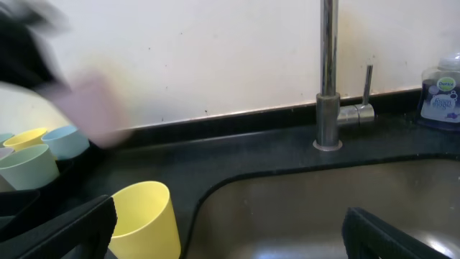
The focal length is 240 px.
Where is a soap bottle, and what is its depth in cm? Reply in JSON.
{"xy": [439, 93], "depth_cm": 38.3}
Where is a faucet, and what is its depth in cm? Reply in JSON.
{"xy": [328, 72], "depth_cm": 35.1}
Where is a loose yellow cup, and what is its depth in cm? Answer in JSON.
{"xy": [144, 215], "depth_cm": 27.3}
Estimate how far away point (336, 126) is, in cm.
37.8
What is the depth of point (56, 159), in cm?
47.1
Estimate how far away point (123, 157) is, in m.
0.50
